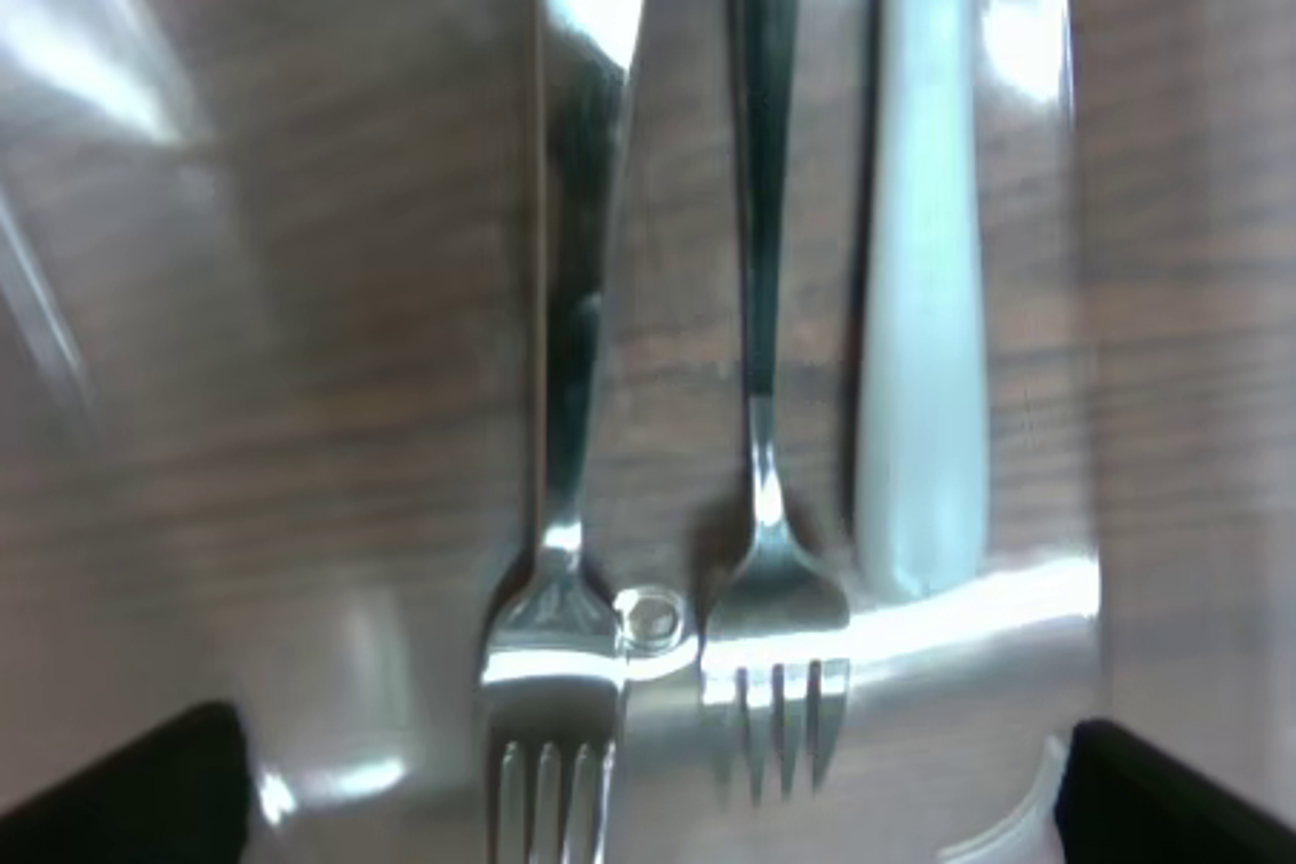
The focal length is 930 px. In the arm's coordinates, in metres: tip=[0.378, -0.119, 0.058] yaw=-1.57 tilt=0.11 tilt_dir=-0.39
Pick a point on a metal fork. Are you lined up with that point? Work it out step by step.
Metal fork: pixel (773, 665)
Going straight down, the gripper lands at: (636, 488)
Error right in the image ~ 0.025 m
Error up in the image ~ -0.036 m
Image right, in the arm's axes = (cos(yaw), sin(yaw)) = (cos(-1.57), sin(-1.57)) = (0.001, -1.000)
Image up, in the arm's axes = (-sin(yaw), cos(yaw)) = (1.000, 0.001)
Move = error right * image right + error up * image up = 0.025 * (0.001, -1.000) + (-0.036) * (1.000, 0.001) = (-0.036, -0.025) m
Target = tip + move = (0.378, -0.119) + (-0.036, -0.025) = (0.342, -0.144) m
Distance to move = sqrt((-0.036)**2 + (-0.025)**2) = 0.044 m
Lined up (within 0.02 m)? 0.044 >= 0.02, so no
